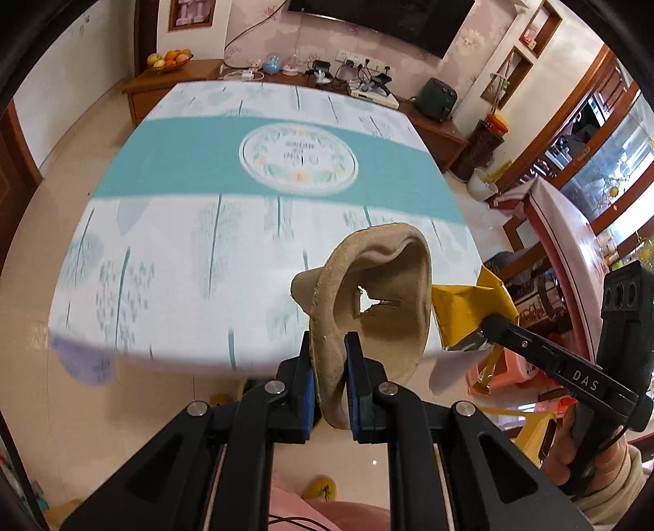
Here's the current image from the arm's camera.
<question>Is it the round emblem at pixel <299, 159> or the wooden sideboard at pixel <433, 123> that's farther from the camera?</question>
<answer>wooden sideboard</answer>
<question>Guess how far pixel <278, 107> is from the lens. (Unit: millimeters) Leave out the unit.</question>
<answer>454</answer>
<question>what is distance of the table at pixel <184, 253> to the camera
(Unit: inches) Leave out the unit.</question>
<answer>10.2</answer>
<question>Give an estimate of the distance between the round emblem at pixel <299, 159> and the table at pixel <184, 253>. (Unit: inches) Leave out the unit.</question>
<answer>9.3</answer>
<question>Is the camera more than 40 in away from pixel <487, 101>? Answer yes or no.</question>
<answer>yes</answer>
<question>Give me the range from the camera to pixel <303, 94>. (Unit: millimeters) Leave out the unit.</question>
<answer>512</answer>
